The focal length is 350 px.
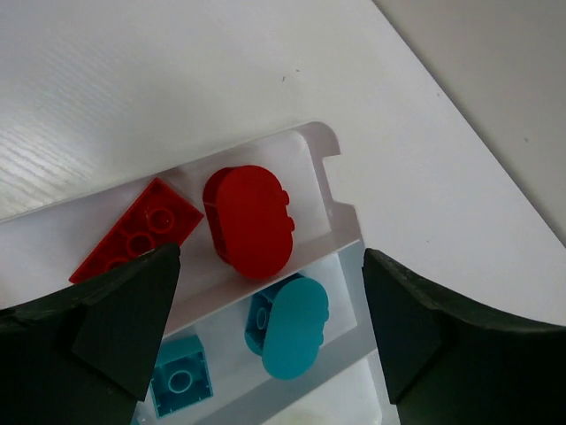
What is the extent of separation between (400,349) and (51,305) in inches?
3.68

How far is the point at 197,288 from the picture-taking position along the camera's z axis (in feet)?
0.69

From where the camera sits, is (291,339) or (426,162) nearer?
(291,339)

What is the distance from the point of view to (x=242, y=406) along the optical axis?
231 mm

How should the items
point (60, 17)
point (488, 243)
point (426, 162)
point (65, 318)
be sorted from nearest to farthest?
1. point (65, 318)
2. point (60, 17)
3. point (426, 162)
4. point (488, 243)

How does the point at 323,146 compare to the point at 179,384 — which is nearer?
the point at 179,384

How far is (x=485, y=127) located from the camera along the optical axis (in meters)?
0.29

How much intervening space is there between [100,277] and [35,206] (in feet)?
0.32

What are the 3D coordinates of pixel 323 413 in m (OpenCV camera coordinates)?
(0.031, 0.150, 0.262)

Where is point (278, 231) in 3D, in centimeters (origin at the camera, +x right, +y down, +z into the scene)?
(-0.3, 0.9, 19.8)

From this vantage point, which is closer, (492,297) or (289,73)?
(289,73)

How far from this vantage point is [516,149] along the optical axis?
0.974 feet

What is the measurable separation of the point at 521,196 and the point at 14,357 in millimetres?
405

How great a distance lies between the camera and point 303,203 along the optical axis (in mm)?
235

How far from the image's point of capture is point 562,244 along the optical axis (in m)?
0.39

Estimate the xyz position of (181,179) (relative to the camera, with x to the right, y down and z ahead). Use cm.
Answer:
(-5.8, -2.1, 19.9)

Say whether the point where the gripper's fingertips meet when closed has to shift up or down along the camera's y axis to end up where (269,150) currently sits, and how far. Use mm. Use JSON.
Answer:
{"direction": "up", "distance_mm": 58}

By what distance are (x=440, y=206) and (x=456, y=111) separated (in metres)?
0.08

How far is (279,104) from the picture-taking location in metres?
0.22

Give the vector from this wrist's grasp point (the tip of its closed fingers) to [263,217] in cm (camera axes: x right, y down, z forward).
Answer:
(-0.4, -1.6, 4.3)

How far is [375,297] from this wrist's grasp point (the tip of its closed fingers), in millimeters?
47

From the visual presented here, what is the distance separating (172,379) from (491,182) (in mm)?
312

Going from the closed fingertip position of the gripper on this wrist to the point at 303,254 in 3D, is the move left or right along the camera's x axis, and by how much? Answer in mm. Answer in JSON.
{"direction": "right", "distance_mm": 20}

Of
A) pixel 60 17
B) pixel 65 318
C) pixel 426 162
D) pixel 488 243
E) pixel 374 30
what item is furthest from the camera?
pixel 488 243

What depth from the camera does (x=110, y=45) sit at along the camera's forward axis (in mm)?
179

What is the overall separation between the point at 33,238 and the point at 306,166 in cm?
16.0

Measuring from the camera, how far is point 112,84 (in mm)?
181
